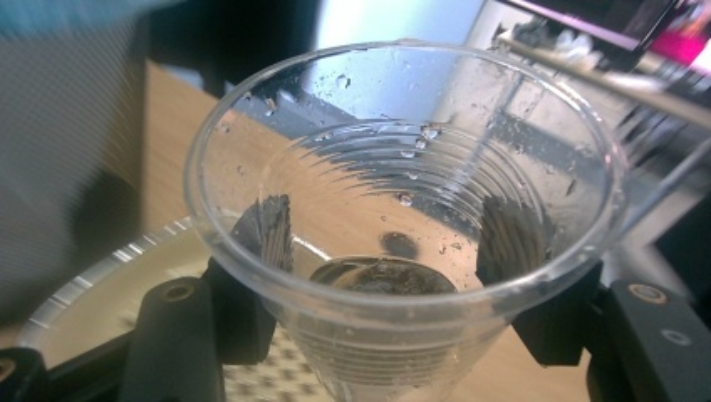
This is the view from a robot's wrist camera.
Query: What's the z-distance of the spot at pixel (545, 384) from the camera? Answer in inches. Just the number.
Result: 14.2
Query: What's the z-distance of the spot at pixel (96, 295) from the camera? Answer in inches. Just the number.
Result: 6.9
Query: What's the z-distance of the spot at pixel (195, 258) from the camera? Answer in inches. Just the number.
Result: 8.6
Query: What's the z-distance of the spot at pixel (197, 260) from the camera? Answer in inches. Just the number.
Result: 8.6
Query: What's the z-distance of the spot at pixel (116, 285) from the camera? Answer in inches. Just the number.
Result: 7.2
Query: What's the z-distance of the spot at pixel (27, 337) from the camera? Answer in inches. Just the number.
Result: 5.9
